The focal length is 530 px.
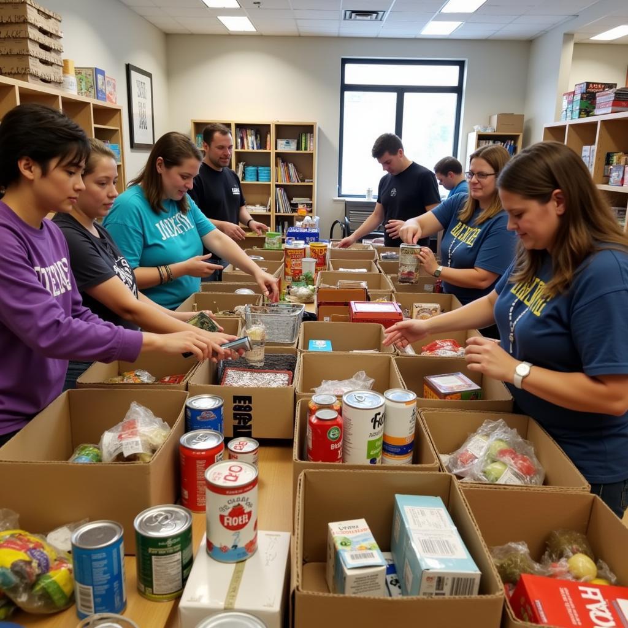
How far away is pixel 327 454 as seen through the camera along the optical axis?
110cm

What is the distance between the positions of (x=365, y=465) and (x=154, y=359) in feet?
3.05

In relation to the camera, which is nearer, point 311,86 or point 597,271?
point 597,271

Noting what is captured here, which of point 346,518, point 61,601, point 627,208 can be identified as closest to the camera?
point 61,601

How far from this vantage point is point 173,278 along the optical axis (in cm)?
225

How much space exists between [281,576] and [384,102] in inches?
299

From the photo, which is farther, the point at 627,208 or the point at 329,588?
the point at 627,208

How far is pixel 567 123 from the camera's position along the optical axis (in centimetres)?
540

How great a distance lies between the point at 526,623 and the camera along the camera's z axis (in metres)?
0.75

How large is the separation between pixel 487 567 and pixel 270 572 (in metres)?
0.35

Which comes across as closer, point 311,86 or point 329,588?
point 329,588

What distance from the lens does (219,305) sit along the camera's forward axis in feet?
7.95

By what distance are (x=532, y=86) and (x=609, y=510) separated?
7.40 m

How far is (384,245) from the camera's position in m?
4.07

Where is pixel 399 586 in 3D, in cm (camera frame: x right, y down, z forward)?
(15, 47, 92)

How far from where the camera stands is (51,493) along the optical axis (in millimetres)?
1041

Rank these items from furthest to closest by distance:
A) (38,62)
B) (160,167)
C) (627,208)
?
(627,208) > (38,62) > (160,167)

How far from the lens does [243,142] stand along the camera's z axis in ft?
23.5

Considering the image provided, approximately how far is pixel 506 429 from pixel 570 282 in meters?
0.40

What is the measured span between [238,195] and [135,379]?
283 centimetres

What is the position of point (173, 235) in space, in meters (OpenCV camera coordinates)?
(-0.62, -0.34, 2.32)

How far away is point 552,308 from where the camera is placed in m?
1.23

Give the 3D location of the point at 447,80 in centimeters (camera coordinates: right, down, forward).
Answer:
(189, -330, 746)
